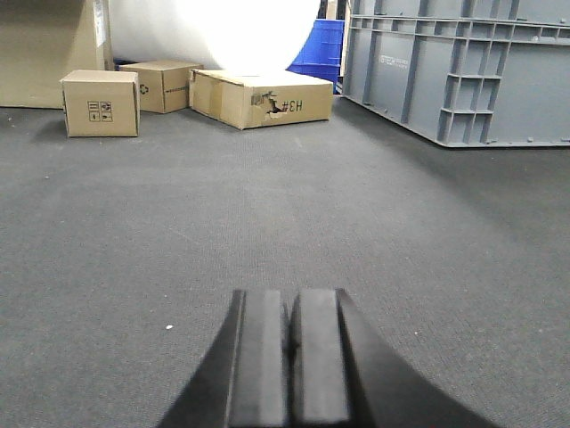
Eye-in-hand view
Query: Quick one: depth of the grey crate located at (463, 67)? Roughly is fine.
Result: 804 mm
Query: Say the depth of the surface at (194, 28). Roughly is fine.
Result: 1065 mm
Query: Find the depth of the surface at (292, 292). Roughly is fine.
Result: 393 mm
Query: What's the camera's distance to the surface at (421, 125)? Roughly is fine.
Result: 923 mm
